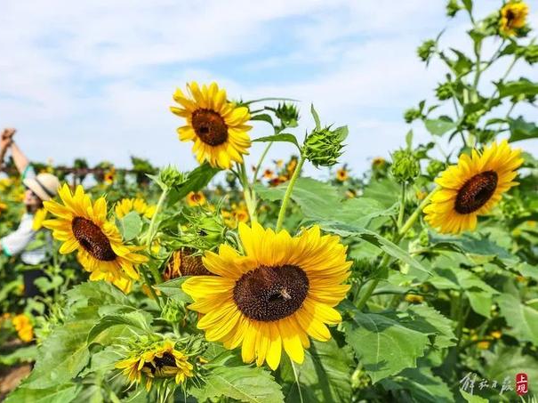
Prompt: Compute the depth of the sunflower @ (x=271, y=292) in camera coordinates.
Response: It's about 94.7 cm away.

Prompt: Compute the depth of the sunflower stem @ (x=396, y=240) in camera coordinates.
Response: It's about 116.9 cm away.

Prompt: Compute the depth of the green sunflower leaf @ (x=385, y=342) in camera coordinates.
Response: It's about 101.9 cm away.

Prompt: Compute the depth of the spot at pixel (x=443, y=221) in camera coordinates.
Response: It's about 125.6 cm away.

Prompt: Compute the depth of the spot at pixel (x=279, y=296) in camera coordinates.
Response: It's about 95.5 cm away.

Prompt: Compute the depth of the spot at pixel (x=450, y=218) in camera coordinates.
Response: It's about 126.4 cm away.

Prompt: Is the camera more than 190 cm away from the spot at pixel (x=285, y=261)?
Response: Nope

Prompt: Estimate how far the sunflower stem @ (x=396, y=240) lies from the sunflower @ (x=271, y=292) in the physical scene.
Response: 28.2 cm

